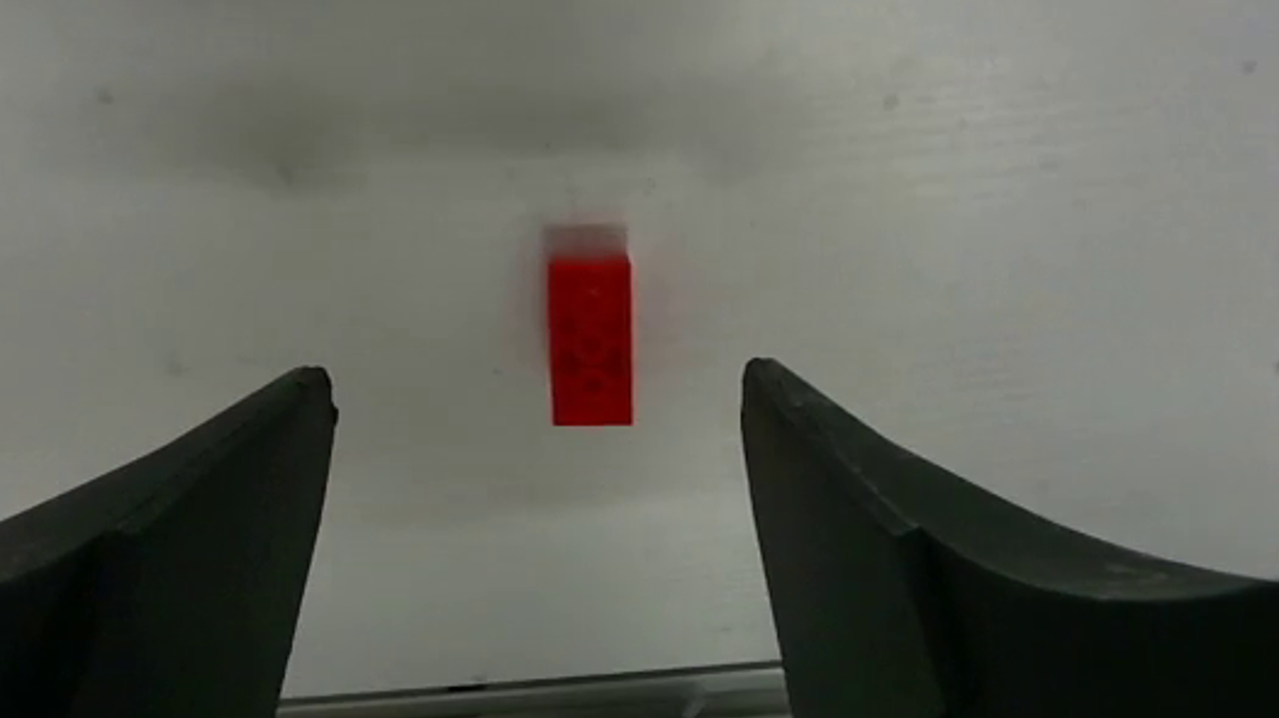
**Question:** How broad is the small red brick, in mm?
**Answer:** 16

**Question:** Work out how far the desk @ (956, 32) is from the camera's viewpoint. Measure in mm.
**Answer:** 165

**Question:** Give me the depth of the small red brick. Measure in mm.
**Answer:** 183

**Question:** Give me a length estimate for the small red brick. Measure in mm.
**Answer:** 33

